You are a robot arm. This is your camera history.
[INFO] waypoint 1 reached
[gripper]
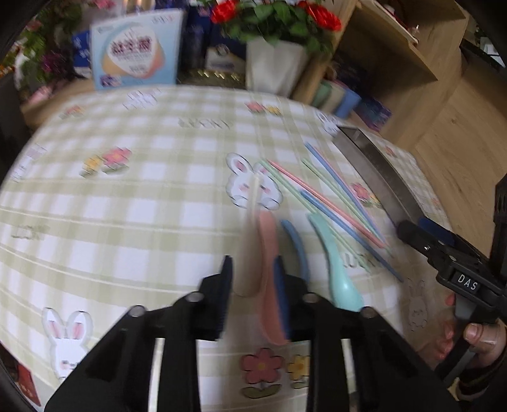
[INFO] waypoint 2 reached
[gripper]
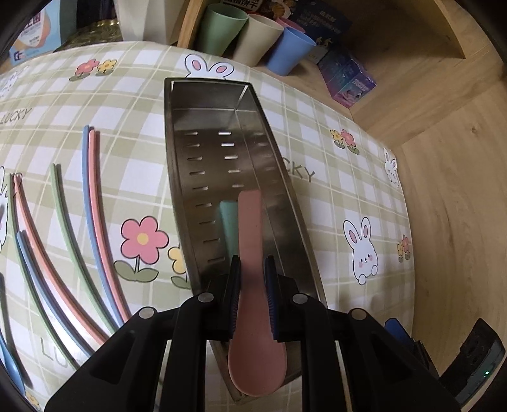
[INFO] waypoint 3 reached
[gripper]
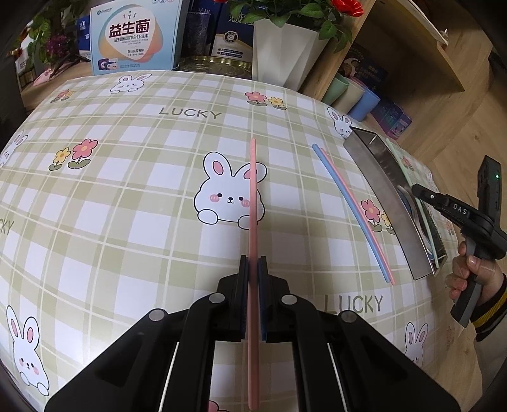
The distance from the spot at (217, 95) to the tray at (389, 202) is thirty-four centimetres.
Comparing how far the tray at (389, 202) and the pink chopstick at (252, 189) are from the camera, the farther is the tray.
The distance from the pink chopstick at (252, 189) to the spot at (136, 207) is twelve centimetres.
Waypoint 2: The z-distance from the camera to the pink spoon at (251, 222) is thirteen centimetres.
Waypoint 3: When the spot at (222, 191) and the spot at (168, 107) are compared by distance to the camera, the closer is the spot at (222, 191).
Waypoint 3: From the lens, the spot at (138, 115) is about twenty-three centimetres away.
